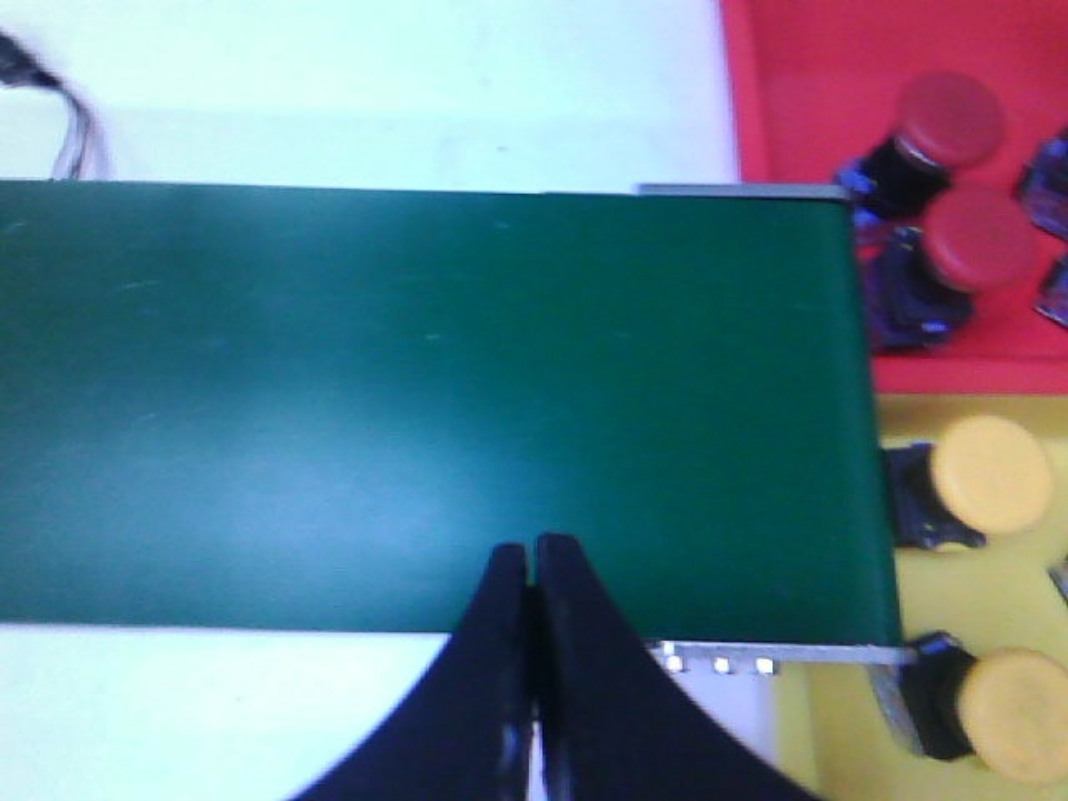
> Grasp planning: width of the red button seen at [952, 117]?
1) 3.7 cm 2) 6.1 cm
1
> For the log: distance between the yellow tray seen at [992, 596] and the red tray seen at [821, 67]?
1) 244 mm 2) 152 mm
1
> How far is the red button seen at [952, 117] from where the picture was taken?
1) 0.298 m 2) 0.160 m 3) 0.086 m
1
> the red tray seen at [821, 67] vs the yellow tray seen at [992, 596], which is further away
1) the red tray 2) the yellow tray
1
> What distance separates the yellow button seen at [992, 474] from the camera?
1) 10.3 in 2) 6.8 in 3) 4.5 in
1
